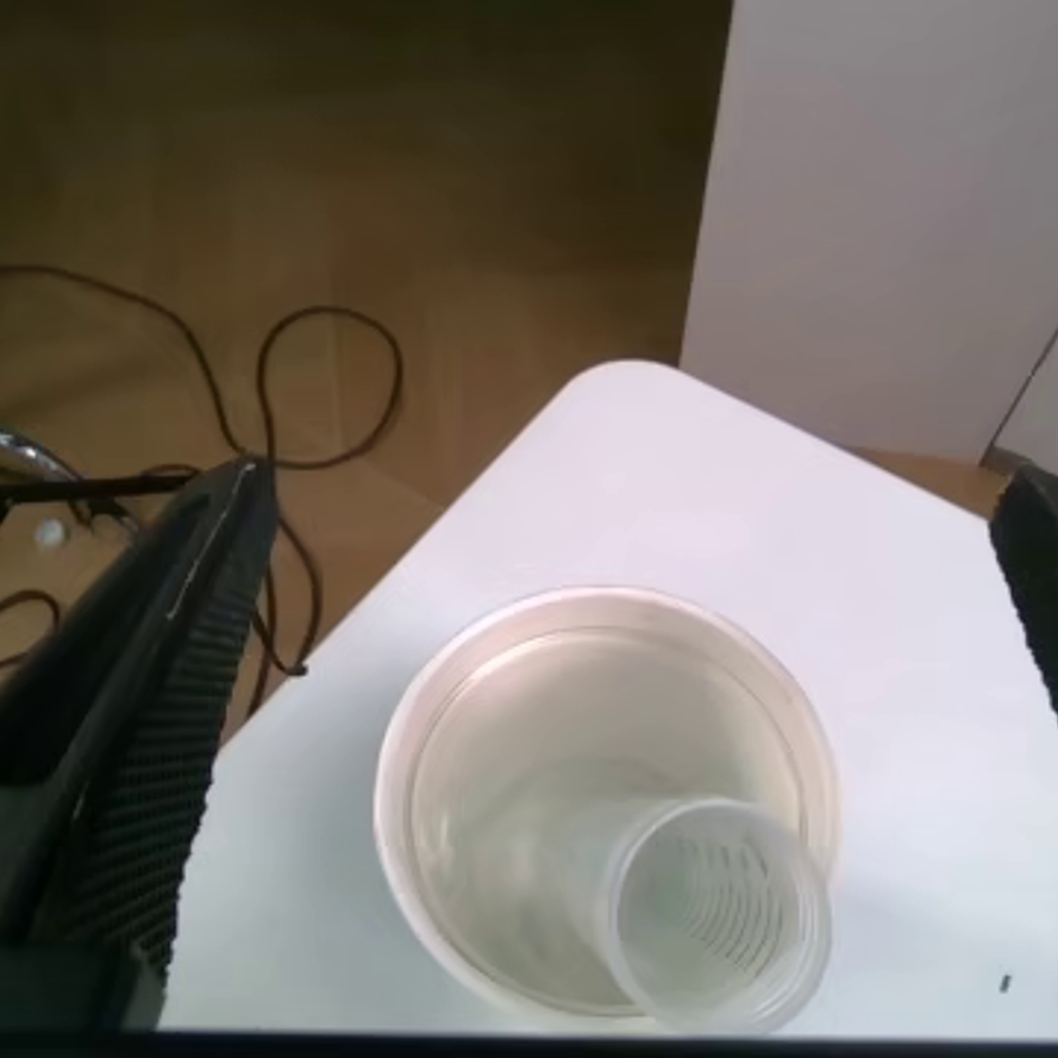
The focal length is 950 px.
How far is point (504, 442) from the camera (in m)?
1.336
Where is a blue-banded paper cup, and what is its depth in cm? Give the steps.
Location: (606, 780)
Endpoints: (377, 787), (839, 827)
Size in the image = sqrt((839 - 377)^2 + (827 - 787)^2) = 464 px
Actual size: about 7.7 cm
Depth = focal length * actual size / size in the image = 950 * 7.7 / 464 = 15.8 cm
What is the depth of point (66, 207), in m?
1.657
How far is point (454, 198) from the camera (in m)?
1.646
